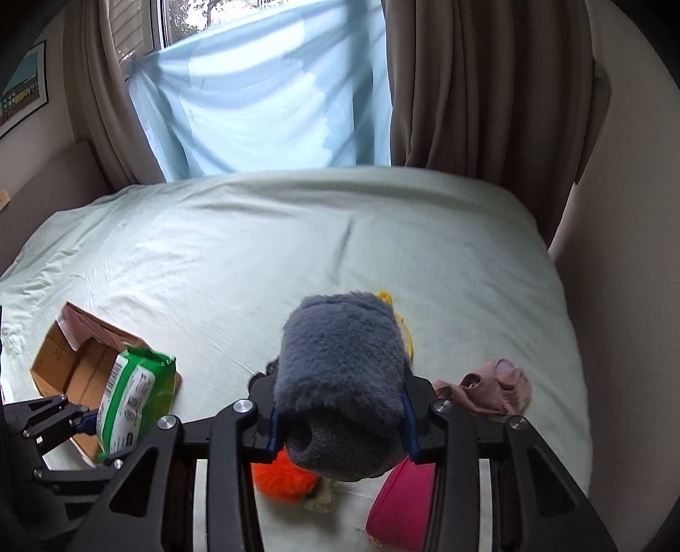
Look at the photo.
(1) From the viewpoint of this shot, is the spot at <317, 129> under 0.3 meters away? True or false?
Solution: False.
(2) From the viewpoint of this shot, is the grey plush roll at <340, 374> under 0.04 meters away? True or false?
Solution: False.
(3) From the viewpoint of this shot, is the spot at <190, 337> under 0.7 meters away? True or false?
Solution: True.
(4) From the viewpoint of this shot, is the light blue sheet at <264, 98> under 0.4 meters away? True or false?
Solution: False.
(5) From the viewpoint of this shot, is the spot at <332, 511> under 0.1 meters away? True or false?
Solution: False.
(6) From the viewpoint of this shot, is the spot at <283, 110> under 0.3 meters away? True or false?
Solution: False.
